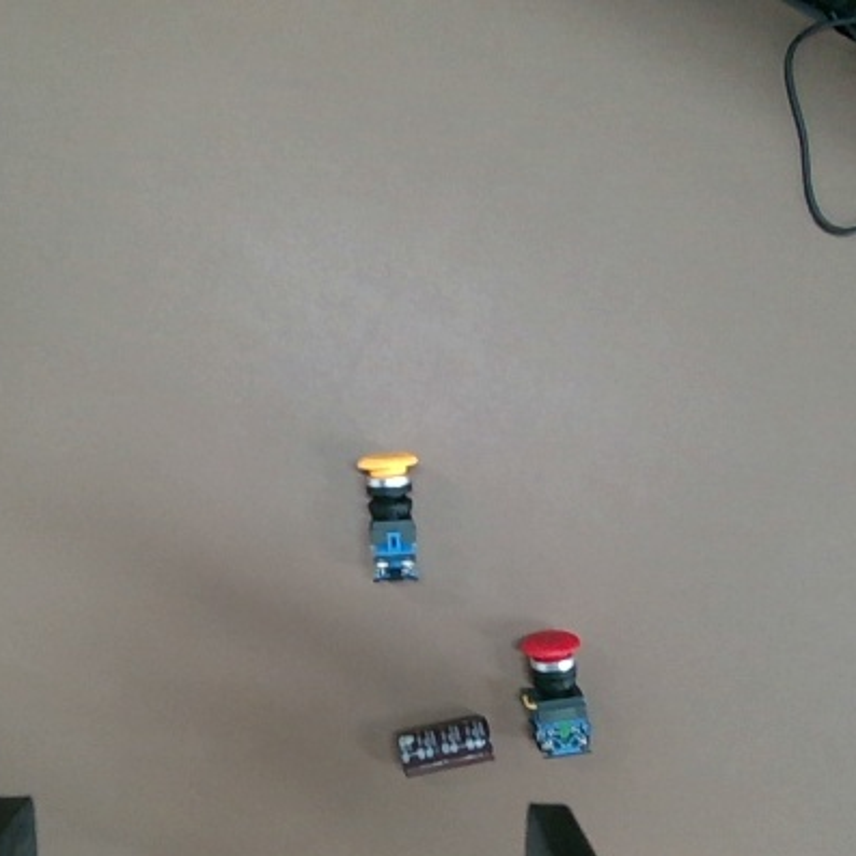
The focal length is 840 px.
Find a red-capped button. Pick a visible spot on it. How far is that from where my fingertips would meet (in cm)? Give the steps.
Where the fingertips would meet: at (288, 824), depth ≈ 16.4 cm
Red-capped button: at (550, 645), depth ≈ 54.5 cm
Forward = object depth - fingertip depth = 54.5 - 16.4 = 38.1 cm
Right of the fingertips ≈ 14.6 cm
Down from the fingertips ≈ 2.2 cm
Distance = sqrt(forward^2 + right^2 + down^2) = sqrt(38.1^2 + 14.6^2 + 2.2^2) = 40.9 cm
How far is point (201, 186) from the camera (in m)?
0.545
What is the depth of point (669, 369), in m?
0.547
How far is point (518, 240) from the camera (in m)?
0.543
